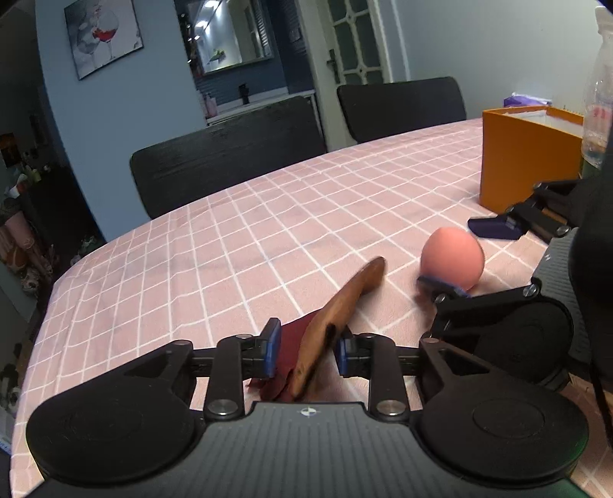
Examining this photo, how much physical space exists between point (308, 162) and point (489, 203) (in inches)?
14.11

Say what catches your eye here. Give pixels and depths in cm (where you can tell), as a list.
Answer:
- clear water bottle (597, 95)
- orange box (528, 160): 21.2 cm
- brown leather pouch (345, 302)
- pink checked tablecloth (192, 267): 32.2 cm

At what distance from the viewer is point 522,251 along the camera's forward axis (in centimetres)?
22.6

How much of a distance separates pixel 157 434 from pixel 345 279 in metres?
0.218

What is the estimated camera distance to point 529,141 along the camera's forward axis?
0.201 meters

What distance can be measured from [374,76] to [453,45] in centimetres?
69.4

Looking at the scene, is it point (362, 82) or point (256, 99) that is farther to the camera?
point (256, 99)

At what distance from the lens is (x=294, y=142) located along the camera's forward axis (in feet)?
1.924

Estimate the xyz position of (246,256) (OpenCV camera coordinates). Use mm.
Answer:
(-70, 0, 317)

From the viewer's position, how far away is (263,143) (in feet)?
1.857

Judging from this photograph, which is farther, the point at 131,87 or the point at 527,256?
the point at 131,87

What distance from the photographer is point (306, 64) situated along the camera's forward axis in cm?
175.3

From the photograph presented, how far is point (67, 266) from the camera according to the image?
2050 mm

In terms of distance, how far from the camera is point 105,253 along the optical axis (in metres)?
0.429

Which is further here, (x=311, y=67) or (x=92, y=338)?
(x=311, y=67)

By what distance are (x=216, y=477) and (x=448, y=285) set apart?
160 millimetres

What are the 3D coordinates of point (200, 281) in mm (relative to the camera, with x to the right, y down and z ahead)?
(-118, 28, 296)

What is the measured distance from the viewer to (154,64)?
123.6 cm
